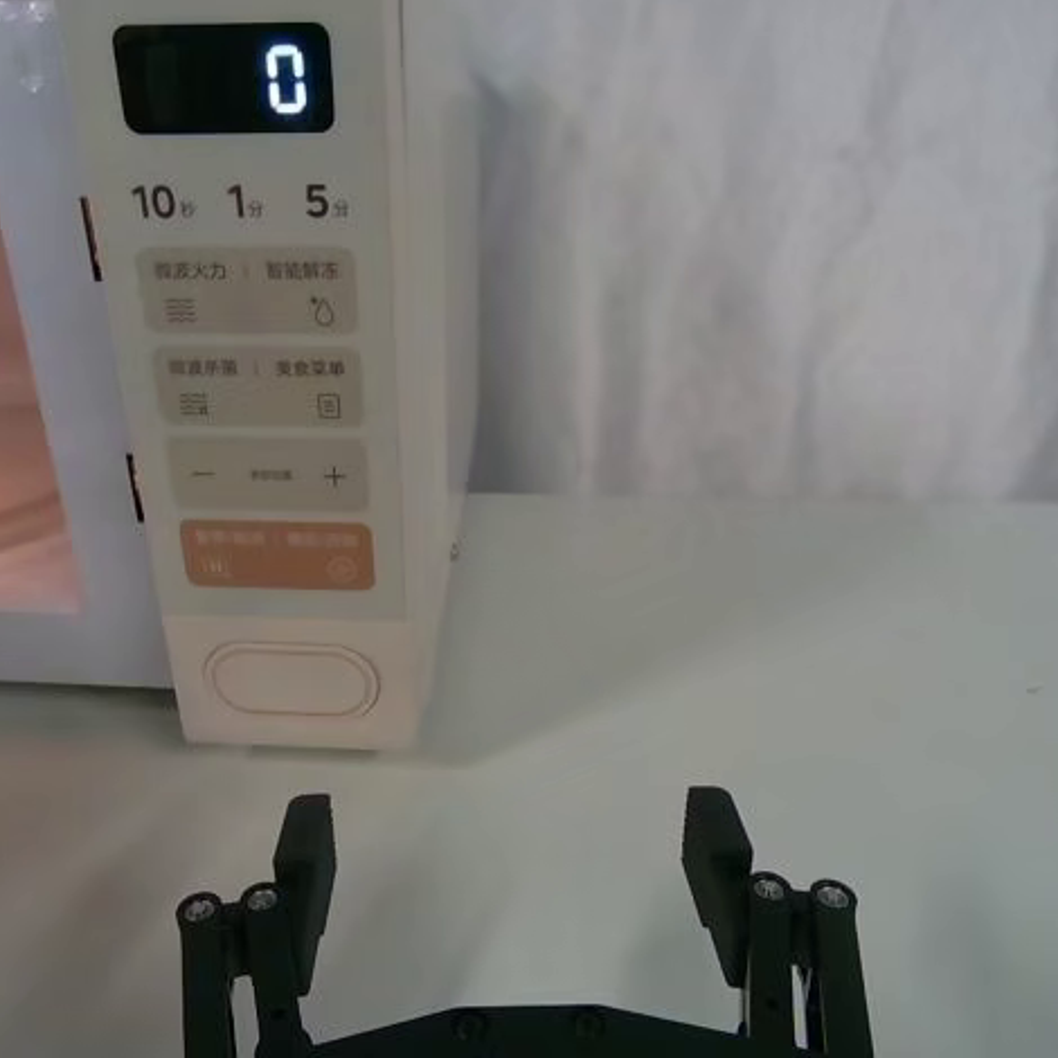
How long is it, the button? (Unit: millimetres) 56 mm.
From this vantage point, how far off is the button? (Unit: millimetres) 291 mm.
Which one's nearer, the display or the orange key? The display.
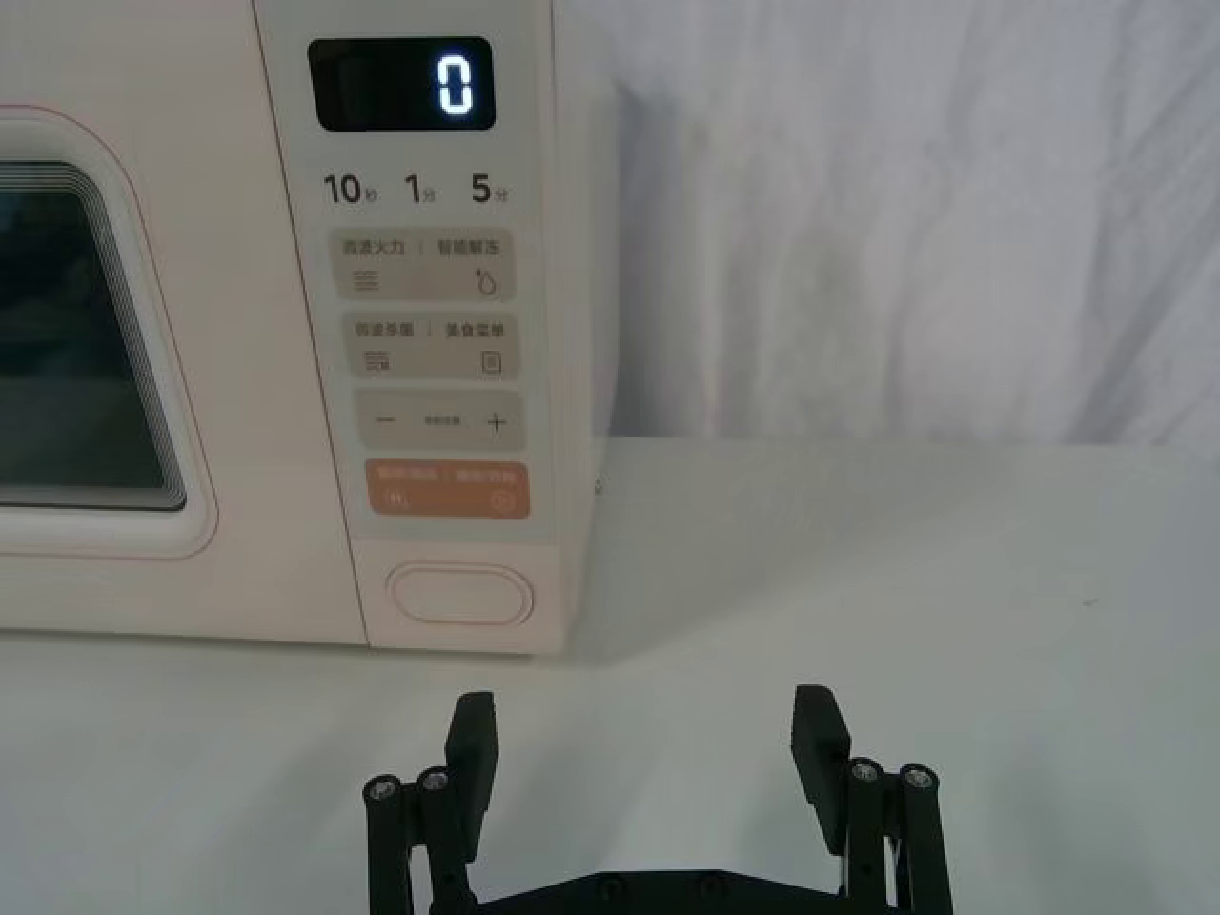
From this vantage point, how far off is the orange key? (Unit: millimetres) 270 mm.
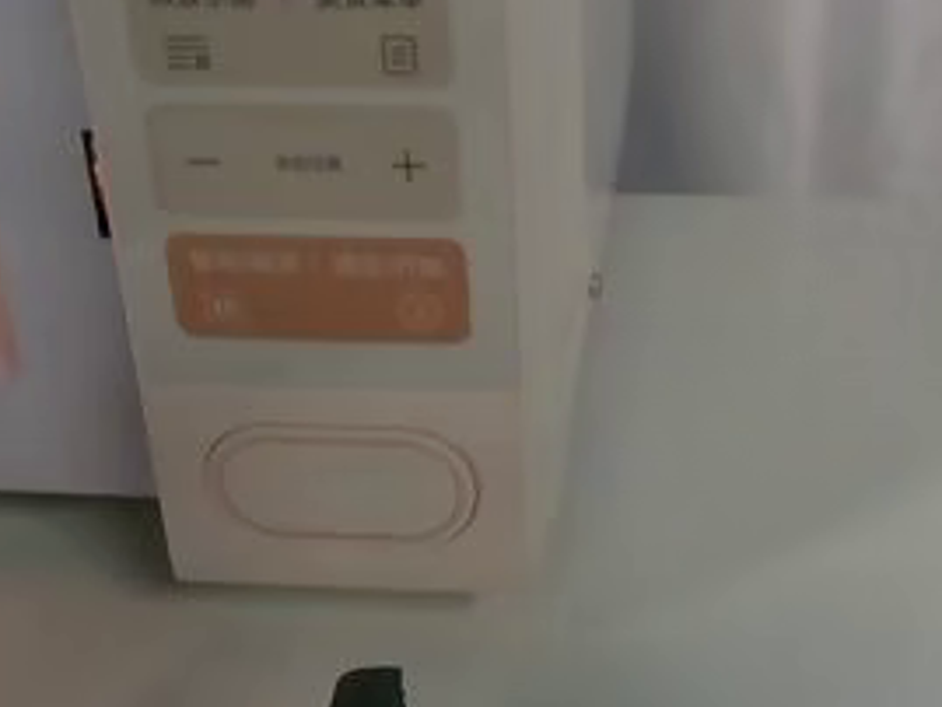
From this vantage point, how far off is the button? (Unit: millimetres) 290 mm.
